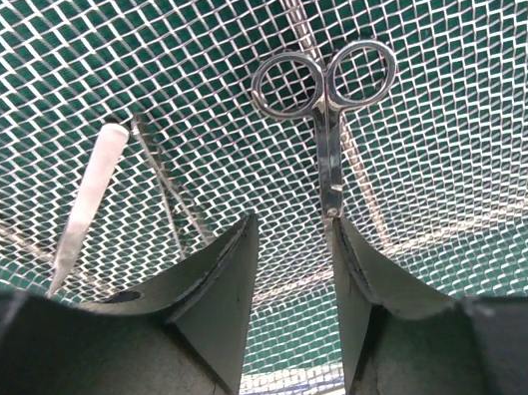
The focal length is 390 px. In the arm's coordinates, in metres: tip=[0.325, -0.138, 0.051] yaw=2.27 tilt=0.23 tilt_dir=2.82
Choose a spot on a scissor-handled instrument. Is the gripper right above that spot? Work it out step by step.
Scissor-handled instrument: pixel (326, 104)
Spot straight below the gripper: (285, 164)
Offset right in the image ≈ 0.018 m
Offset up in the image ≈ 0.031 m
Image right, in the arm's axes = (cos(yaw), sin(yaw)) = (cos(2.27), sin(2.27)) = (-0.644, 0.765)
Image up, in the arm's axes = (-sin(yaw), cos(yaw)) = (-0.765, -0.644)
Move = offset right * image right + offset up * image up = 0.018 * (-0.644, 0.765) + 0.031 * (-0.765, -0.644) = (-0.035, -0.006) m
New position = tip + move = (0.325, -0.138) + (-0.035, -0.006) = (0.290, -0.144) m
Length of the move = sqrt((-0.035)^2 + (-0.006)^2) = 0.036 m
Lined up (within 0.02 m)? 0.036 >= 0.02, so no
